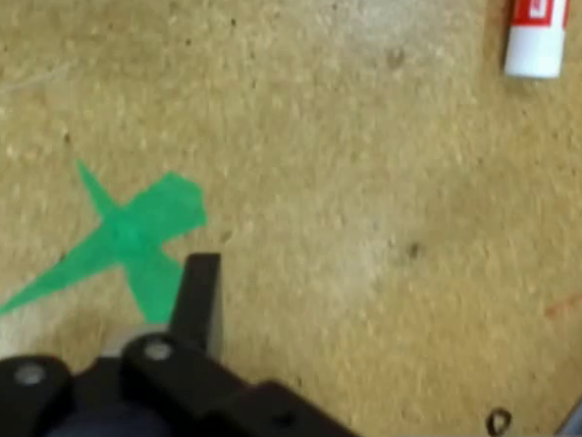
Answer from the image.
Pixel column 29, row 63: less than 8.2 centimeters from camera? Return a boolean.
false
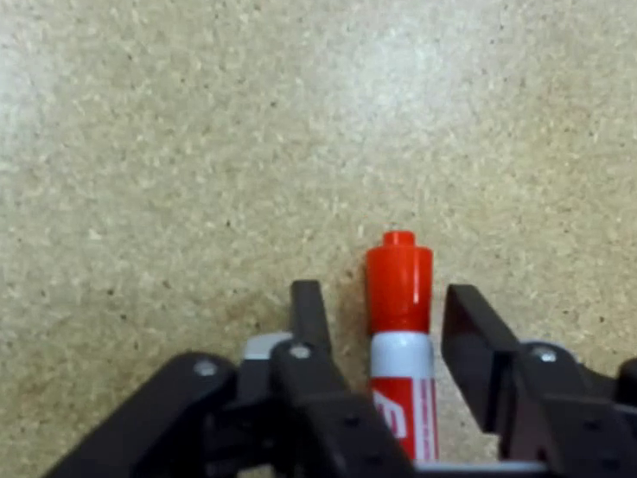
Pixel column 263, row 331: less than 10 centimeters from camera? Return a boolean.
false
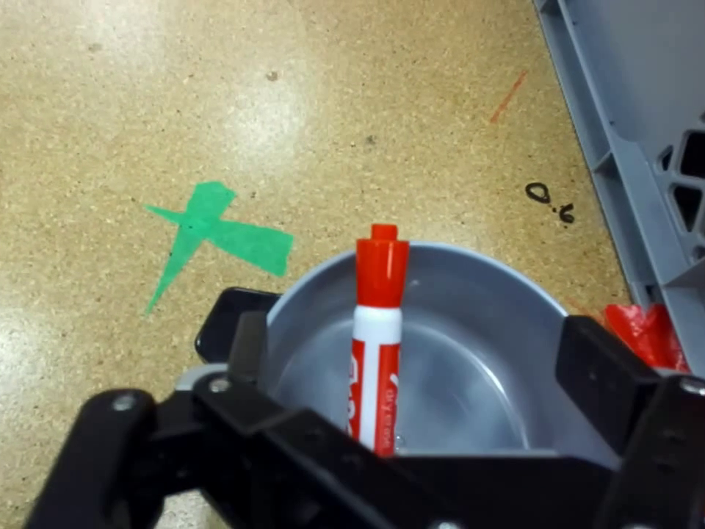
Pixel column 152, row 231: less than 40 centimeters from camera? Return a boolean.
true
